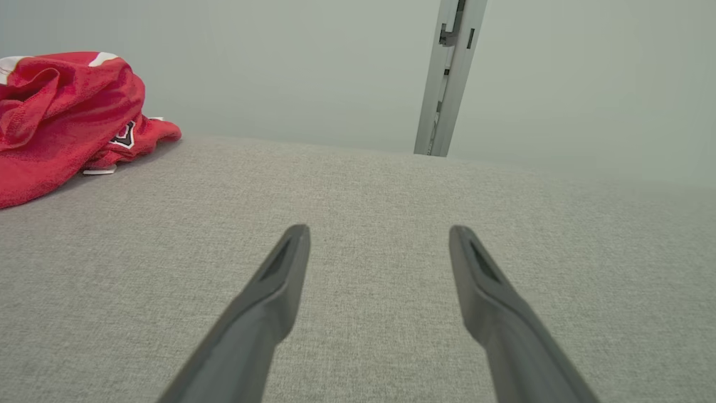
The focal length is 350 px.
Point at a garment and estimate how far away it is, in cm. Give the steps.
Location: (34, 123)
Edges: (4, 57), (49, 193)
Apparent size = sqrt((49 - 4)^2 + (193 - 57)^2) = 143 px
Actual size: about 12.5 cm
Distance from the camera = focal length * actual size / apparent size = 350 * 12.5 / 143 = 30.6 cm
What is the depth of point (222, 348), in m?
0.067
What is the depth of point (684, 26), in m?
0.638
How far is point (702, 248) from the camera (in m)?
0.329
